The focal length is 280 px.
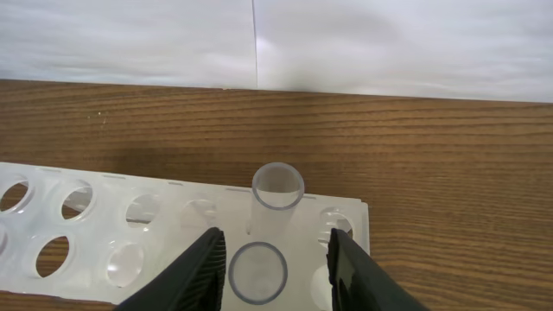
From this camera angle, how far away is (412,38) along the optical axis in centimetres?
22.8

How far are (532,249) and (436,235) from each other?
7.2 centimetres

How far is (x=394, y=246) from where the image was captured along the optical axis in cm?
21.4

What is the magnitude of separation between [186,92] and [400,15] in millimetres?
199

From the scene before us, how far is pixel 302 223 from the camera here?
5.09 inches

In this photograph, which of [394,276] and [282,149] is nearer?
[394,276]

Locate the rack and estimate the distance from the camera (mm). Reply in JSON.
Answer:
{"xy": [103, 233], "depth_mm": 128}

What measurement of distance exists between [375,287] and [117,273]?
0.359 ft

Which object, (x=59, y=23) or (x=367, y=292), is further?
(x=59, y=23)

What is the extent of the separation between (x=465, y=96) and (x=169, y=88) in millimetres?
295

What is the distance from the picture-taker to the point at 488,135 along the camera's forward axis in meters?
0.263

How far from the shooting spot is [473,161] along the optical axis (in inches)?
9.83

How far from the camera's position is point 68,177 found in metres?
0.139

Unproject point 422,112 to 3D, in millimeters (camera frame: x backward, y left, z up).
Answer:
(-274, -144, 44)

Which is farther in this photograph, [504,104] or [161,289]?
[504,104]

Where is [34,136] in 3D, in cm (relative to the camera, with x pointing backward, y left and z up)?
(-25.6, 21.9, 1.9)

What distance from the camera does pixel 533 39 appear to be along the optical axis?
0.741 ft

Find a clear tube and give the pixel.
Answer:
[257, 271]

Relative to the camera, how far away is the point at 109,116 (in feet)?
0.880
